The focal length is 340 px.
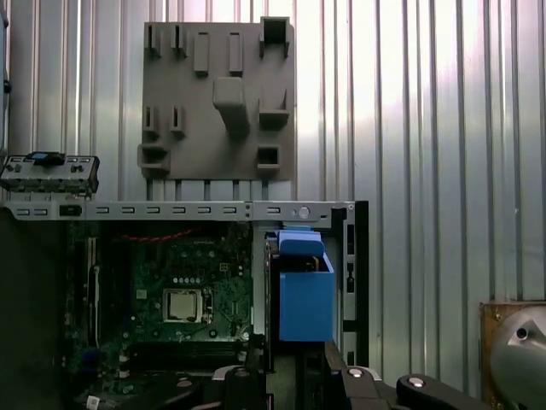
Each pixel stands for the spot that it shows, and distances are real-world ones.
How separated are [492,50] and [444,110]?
0.369ft

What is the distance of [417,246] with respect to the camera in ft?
1.53

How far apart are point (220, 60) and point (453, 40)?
0.33 m

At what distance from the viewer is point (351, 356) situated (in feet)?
0.97

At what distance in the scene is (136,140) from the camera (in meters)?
0.46

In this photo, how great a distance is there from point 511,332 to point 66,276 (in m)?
0.58

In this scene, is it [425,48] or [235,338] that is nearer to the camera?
[235,338]

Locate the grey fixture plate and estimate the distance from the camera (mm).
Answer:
(217, 95), 320 mm

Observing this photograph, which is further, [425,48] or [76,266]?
[425,48]

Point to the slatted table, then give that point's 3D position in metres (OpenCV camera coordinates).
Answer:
(426,128), at (0.216, -0.113, 0.471)

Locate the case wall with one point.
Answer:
(171, 209)

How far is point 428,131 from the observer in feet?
1.54

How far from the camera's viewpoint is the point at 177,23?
451 millimetres

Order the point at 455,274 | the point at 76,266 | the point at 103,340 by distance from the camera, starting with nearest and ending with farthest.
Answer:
1. the point at 103,340
2. the point at 76,266
3. the point at 455,274

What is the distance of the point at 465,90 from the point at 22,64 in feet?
2.03

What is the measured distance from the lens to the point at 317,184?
46.5 cm

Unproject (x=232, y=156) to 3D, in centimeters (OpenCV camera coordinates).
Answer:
(-5.5, -7.1, 45.7)

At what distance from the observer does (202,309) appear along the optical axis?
0.44 m

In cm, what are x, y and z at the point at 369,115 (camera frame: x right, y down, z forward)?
(13.5, -13.0, 47.0)

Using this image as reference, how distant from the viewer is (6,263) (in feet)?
1.11
